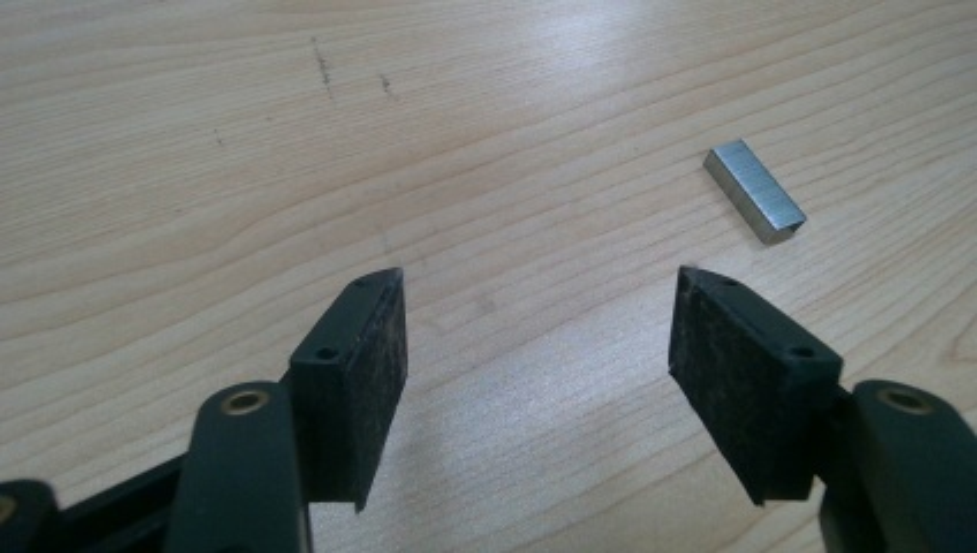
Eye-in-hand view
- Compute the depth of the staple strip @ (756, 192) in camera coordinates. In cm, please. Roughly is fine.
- Looks like 16 cm.
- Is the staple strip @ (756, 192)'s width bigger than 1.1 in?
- No
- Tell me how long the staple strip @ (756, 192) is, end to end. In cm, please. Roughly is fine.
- Somewhere around 4 cm.
